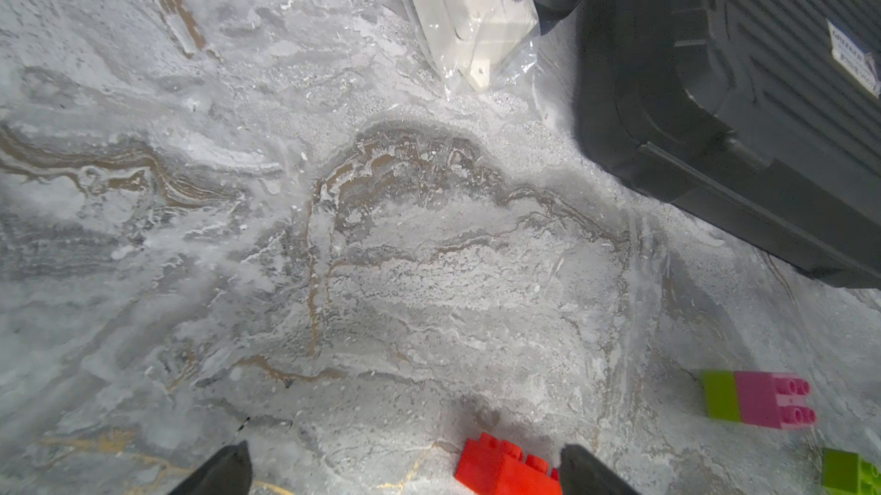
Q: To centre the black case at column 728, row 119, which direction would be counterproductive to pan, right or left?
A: Left.
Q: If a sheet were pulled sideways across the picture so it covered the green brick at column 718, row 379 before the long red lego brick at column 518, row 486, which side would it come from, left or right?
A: Right.
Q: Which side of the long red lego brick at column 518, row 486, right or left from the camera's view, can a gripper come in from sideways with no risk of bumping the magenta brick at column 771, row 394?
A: Left.
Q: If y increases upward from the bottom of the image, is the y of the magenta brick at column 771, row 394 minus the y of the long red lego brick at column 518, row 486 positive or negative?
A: Positive.
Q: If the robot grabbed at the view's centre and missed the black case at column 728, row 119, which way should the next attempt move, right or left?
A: Right.
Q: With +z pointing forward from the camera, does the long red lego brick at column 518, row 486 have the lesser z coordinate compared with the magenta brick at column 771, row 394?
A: Yes.
